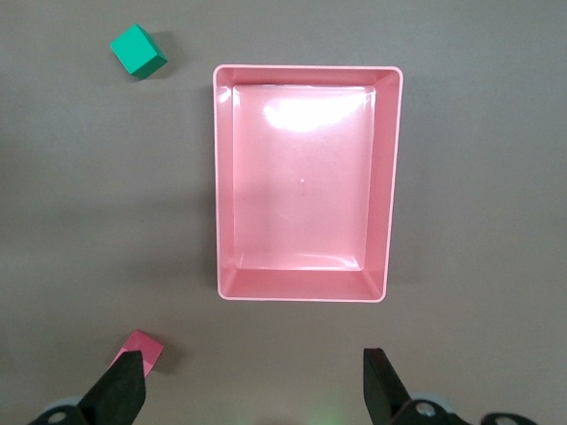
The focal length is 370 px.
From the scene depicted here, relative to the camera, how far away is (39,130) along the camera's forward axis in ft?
1.912

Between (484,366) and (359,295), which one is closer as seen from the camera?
(359,295)

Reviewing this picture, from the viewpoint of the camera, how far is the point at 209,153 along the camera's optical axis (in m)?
0.589

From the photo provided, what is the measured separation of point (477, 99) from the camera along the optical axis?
1.862 ft

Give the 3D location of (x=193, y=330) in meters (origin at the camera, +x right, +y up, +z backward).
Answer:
(-0.161, -0.210, -0.655)

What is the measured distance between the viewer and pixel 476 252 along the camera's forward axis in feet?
2.030

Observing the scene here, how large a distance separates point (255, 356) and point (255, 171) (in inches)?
13.06

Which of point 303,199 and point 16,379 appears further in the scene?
point 16,379

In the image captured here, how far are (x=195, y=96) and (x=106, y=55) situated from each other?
14.7 cm

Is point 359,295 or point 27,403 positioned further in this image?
point 27,403

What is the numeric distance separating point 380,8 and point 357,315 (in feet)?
1.598

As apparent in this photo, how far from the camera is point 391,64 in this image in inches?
21.99

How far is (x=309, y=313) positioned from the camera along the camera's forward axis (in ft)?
2.118

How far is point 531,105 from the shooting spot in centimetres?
56.8

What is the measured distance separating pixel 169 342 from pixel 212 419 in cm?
17.7

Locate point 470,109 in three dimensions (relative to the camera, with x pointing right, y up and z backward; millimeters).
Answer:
(284, 158, -570)

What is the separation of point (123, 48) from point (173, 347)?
49.5 cm

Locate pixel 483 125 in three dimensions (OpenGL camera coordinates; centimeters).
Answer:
(30.8, 13.4, -57.5)

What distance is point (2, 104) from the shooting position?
575 mm

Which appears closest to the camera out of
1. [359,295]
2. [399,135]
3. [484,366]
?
[359,295]

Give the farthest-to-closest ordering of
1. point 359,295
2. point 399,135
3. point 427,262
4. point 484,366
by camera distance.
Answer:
point 484,366 > point 427,262 > point 399,135 > point 359,295

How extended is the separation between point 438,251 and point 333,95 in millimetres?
307

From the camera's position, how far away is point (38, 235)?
0.620 meters
